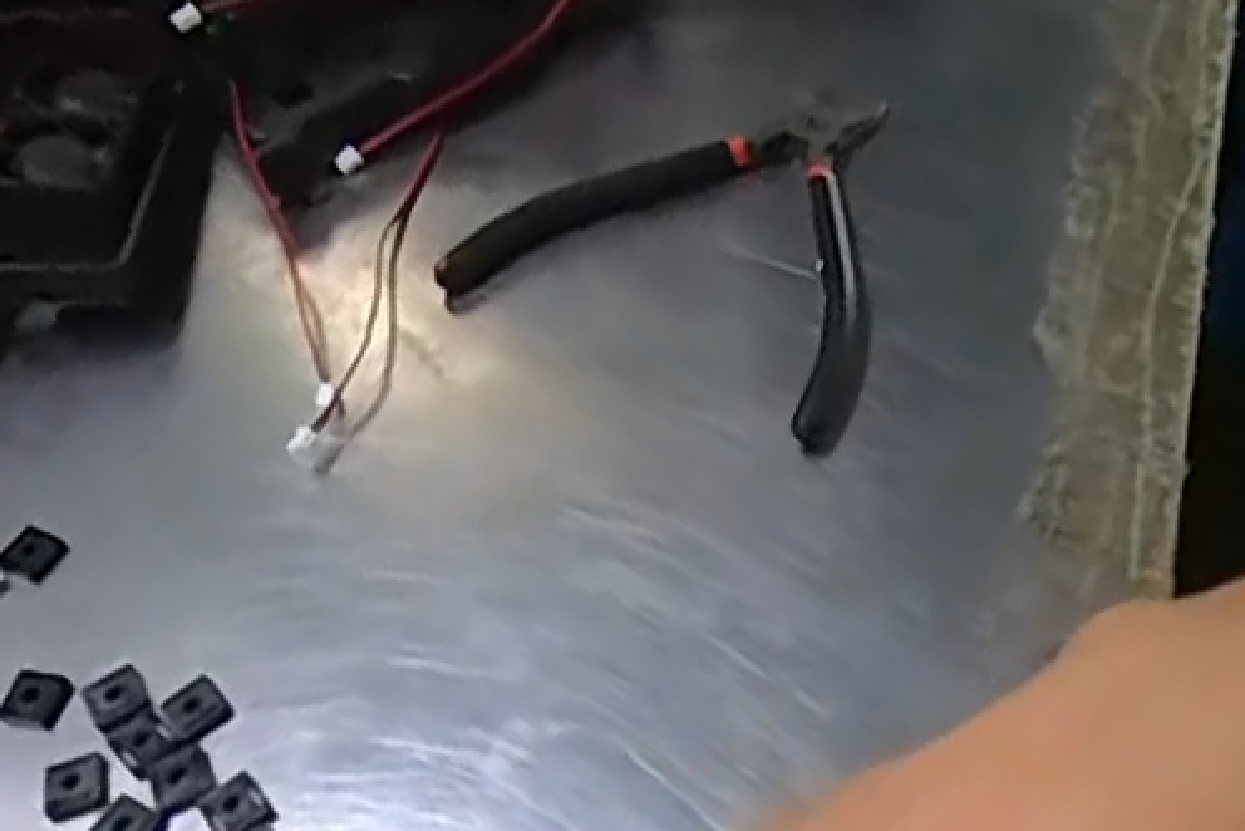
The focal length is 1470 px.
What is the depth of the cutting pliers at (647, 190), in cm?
44.8
